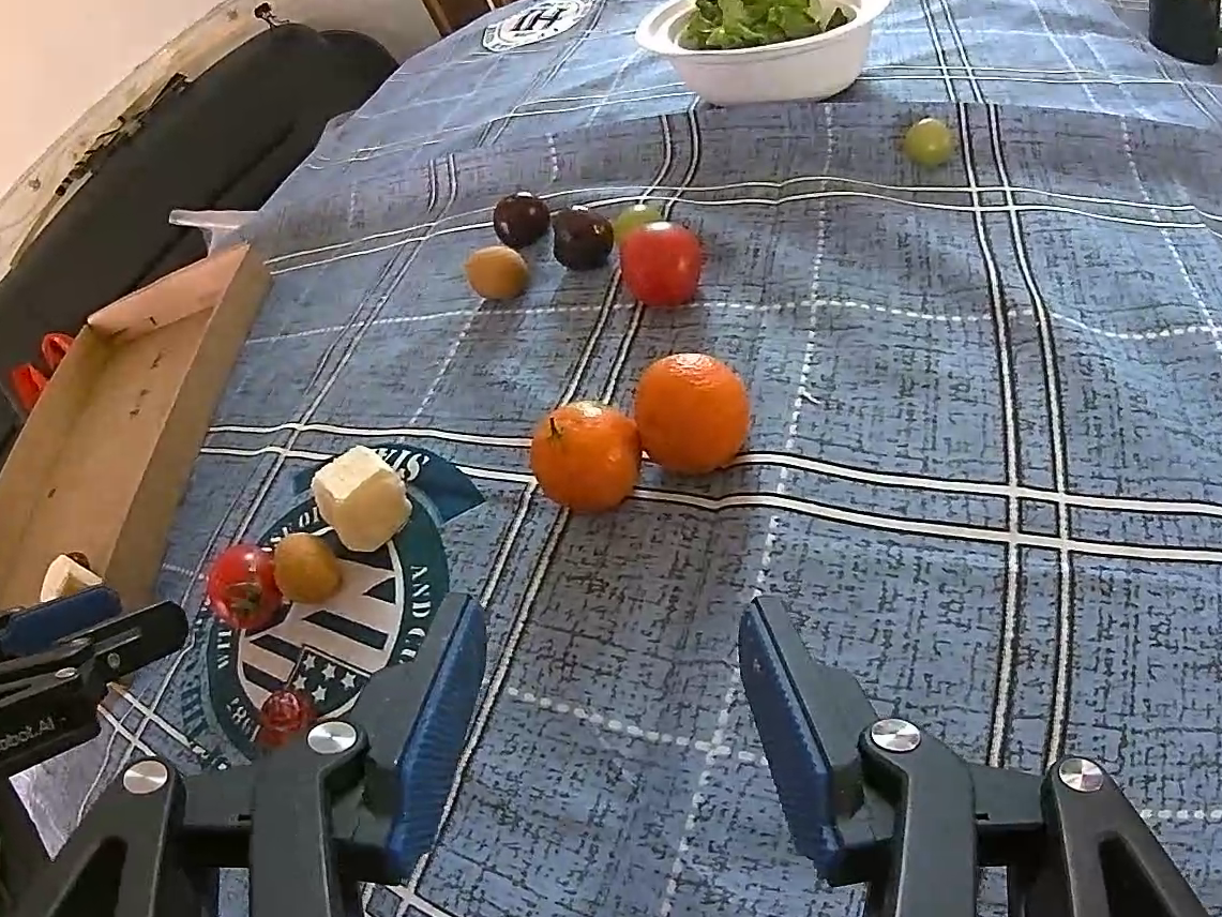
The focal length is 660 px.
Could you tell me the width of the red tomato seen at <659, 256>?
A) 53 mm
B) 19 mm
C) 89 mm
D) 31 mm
D)
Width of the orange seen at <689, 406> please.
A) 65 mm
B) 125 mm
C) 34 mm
C)
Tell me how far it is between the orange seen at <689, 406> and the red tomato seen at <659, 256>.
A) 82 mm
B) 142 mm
A)
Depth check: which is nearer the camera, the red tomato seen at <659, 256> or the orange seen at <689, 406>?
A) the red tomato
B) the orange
B)
